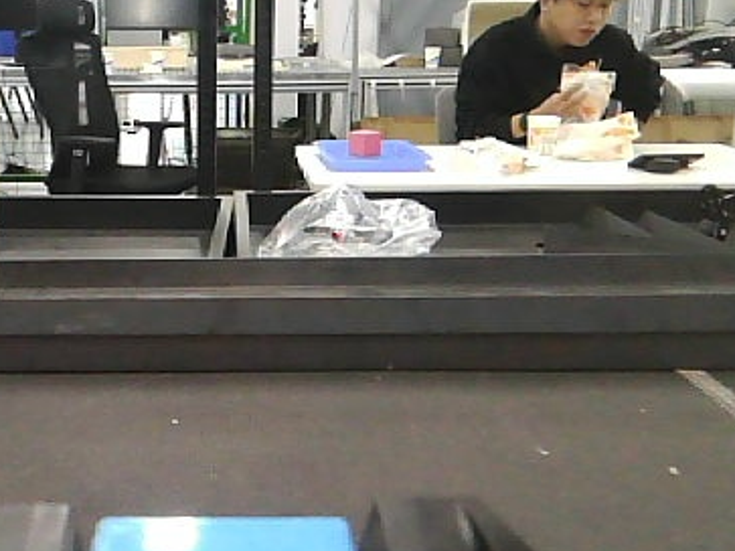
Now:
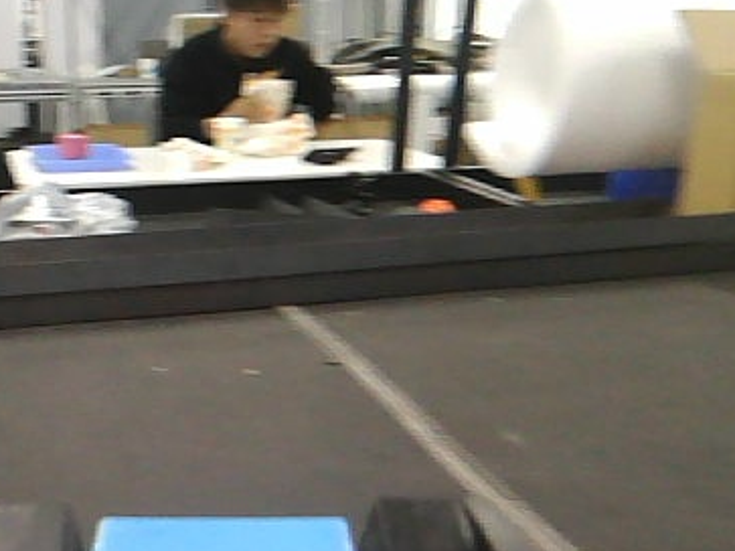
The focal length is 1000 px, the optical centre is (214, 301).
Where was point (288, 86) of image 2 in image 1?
[609, 79]
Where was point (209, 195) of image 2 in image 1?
[526, 205]
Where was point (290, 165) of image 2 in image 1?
[619, 172]
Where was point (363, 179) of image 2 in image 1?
[719, 194]
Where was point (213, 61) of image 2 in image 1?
[523, 51]
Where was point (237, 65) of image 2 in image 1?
[555, 55]
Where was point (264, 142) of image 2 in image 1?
[583, 144]
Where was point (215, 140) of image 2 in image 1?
[526, 140]
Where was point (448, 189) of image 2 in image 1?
out of view
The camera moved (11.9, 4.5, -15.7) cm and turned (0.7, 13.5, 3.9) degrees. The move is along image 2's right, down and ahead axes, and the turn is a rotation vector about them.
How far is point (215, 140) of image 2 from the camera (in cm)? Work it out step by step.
Match in image 1: (526, 140)
Lens distortion: small
Corrected for the turn = (526, 140) rotated by (-0.7, -13.5, -3.9) degrees = (270, 147)
Shift in x = 270 − 215 = 55 px
Pixels from centre = 270 − 214 = 56 px
Depth = (focal length × move right − pixels from centre × move ahead) / shift = (1000 × 11.9 − 56 × (-15.7)) / 55 = (11900 − (-879.2)) / 55 = 12779.2 / 55 = 232.3 cm
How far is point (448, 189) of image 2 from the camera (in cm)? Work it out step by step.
Match in image 1: out of view, so can't triangulate
Depth by eye ≈ 203.0 cm
